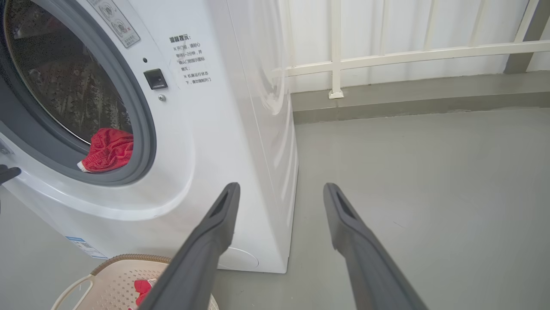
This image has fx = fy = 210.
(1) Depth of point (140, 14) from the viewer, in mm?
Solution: Close to 189 mm.
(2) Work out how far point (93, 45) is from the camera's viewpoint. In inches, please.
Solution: 9.0 in or so.
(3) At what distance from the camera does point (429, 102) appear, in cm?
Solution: Its depth is about 94.5 cm.
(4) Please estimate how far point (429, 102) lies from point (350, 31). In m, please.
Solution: Close to 0.501 m.
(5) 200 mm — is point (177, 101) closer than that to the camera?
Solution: no
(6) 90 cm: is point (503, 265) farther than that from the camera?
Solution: no
